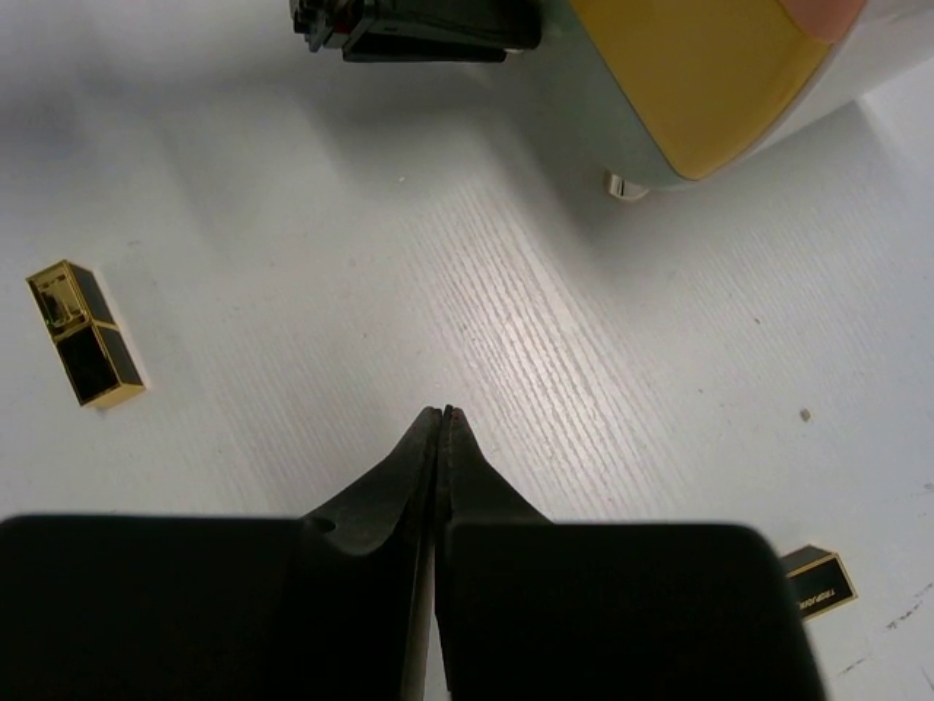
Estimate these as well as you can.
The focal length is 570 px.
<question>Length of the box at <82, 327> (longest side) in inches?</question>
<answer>3.1 inches.</answer>
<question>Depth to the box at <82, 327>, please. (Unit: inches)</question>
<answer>11.2 inches.</answer>
